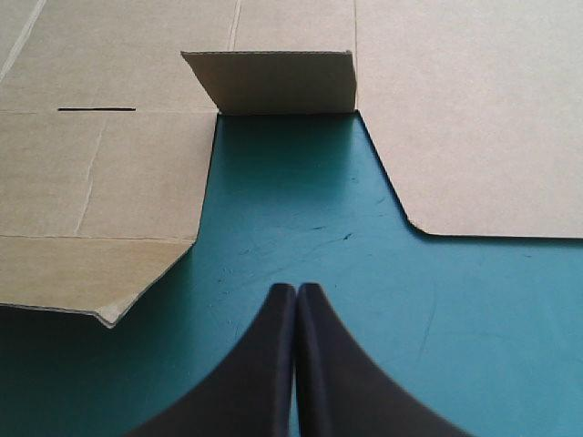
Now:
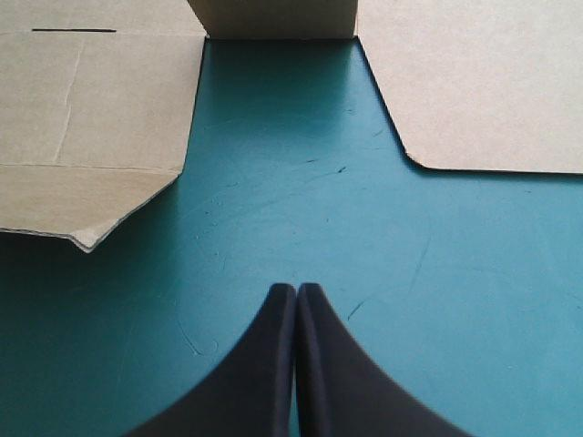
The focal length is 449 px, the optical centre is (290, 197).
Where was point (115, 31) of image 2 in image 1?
[134, 109]
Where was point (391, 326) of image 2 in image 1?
hidden
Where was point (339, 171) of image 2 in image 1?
[345, 238]
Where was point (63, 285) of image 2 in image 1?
[81, 355]
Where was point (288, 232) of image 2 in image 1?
hidden
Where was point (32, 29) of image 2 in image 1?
[58, 109]
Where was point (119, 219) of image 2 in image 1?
[139, 293]
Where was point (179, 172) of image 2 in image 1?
[193, 241]
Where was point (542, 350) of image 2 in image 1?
[551, 416]
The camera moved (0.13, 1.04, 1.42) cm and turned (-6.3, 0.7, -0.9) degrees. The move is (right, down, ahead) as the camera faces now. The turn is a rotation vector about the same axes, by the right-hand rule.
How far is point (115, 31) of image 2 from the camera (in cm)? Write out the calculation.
In image 1: (134, 109)
Lens distortion: small
Corrected for the turn = (134, 109) rotated by (6.3, -0.7, 0.9) degrees = (125, 53)
Shift in y = 53 − 31 = 22 px
Pixels from centre = 53 − 197 = -144 px
Depth = (focal length × move down − pixels from centre × move ahead) / shift = (449 × 1.04 − (-144) × 1.42) / 22 = (466.96 − (-204.48)) / 22 = 671.44 / 22 = 30.5 cm
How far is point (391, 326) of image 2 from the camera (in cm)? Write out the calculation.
In image 1: hidden, so can't triangulate
Depth by eye ≈ 22.1 cm
